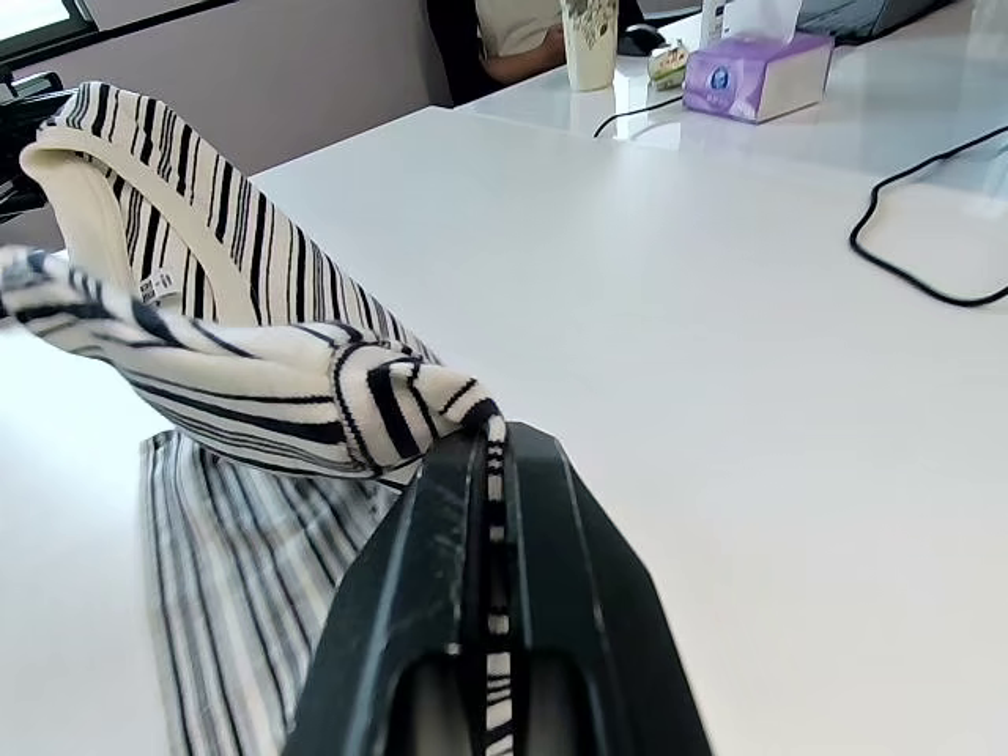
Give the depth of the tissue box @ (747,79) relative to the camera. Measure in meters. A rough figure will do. Its depth is about 0.53 m.
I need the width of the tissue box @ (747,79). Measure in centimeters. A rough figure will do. I'd put it at 9 cm.
